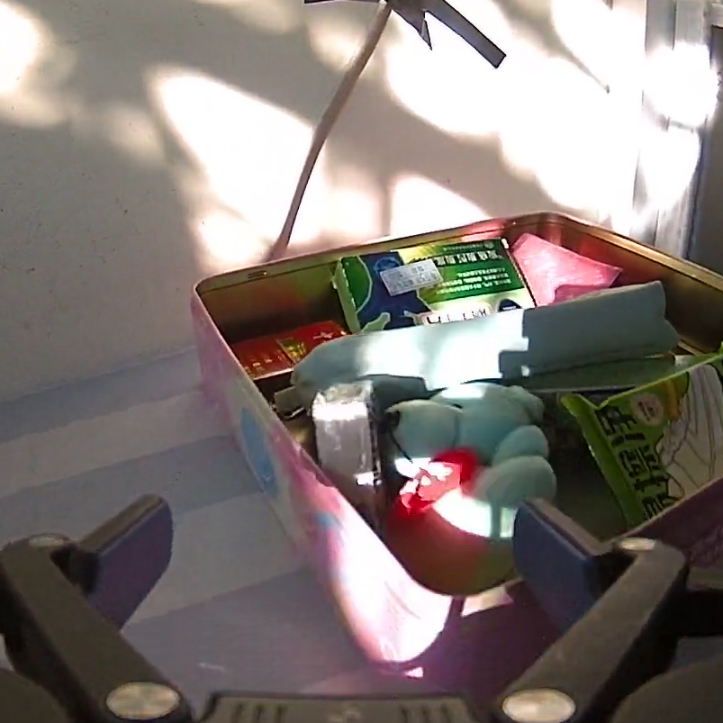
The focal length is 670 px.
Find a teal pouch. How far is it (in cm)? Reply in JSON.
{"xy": [501, 346], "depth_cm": 32.6}
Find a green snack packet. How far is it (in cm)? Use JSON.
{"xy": [681, 427], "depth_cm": 28.7}
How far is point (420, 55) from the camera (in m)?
0.502
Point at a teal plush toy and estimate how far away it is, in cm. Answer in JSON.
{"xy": [483, 436], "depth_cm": 26.9}
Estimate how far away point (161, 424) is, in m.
0.403
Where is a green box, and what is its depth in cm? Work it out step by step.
Pixel: (433, 287)
Opposite edges: (337, 295), (520, 272)
Span in pixels = √((520 - 337)² + (295 - 272)²) = 184 px
True span ≈ 13.2 cm
Distance from the camera = focal length × true span / span in pixels = 670 × 13.2 / 184 = 48.1 cm
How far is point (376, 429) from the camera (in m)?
0.266
